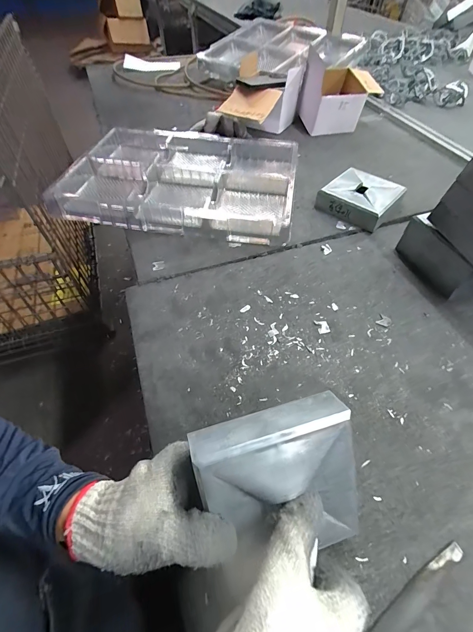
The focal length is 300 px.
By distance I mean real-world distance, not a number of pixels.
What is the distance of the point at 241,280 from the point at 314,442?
31.7 cm

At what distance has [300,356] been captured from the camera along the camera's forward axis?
418 mm

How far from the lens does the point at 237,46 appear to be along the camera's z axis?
102.9 cm

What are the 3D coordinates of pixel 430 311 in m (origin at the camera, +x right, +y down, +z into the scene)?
(0.298, -0.007, 0.468)

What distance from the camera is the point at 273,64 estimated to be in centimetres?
97.6

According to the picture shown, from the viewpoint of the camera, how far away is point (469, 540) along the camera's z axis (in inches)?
11.56

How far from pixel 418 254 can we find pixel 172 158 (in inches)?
23.31

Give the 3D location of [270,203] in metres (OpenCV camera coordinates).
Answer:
(0.071, -0.235, 0.636)

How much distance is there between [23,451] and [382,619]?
1.149ft

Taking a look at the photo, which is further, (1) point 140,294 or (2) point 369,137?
(2) point 369,137

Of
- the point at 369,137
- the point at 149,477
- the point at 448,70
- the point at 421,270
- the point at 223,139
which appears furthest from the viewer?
the point at 448,70

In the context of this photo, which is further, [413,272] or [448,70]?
[448,70]

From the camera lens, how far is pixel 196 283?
498 mm

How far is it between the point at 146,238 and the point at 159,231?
27 millimetres

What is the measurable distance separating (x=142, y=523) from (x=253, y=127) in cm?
85.0

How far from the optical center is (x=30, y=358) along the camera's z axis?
1144 millimetres

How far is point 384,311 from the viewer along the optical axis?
46.7cm

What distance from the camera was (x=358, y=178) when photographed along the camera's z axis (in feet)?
2.04

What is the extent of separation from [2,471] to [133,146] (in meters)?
0.74

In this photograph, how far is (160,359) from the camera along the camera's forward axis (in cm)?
41.1

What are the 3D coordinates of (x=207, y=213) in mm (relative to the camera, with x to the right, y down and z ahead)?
(-51, -178, 532)

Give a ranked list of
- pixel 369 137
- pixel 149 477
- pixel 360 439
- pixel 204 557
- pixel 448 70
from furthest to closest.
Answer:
pixel 448 70 → pixel 369 137 → pixel 360 439 → pixel 149 477 → pixel 204 557
